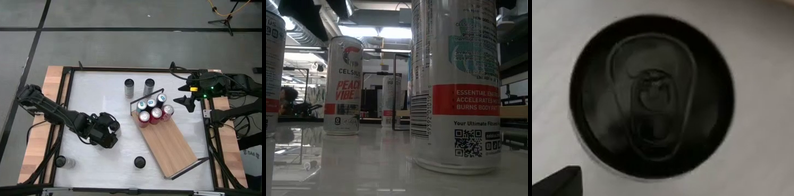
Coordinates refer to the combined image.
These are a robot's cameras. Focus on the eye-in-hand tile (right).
(1) Distance from camera to the upright black-topped can seen at (652, 95): does it exceed 60 mm?
Solution: yes
(2) Distance from camera to the surface at (790, 145): does it exceed 400 mm?
Solution: no
(3) Distance from camera to the surface at (734, 101): does it exceed 90 mm?
Solution: yes
(4) Distance from camera to the surface at (751, 162): does it exceed 500 mm?
Solution: no
(5) Distance from camera to the surface at (538, 116): does it exceed 100 mm?
Solution: yes
(6) Distance from camera to the surface at (701, 91): does it exceed 300 mm?
Solution: no
(7) Give the depth of the surface at (532, 40) relative to the camera.
Solution: 272 mm
(8) Judging from the image, how far is the upright black-topped can seen at (652, 95) from the surface at (734, 101)?
Solution: 27 mm
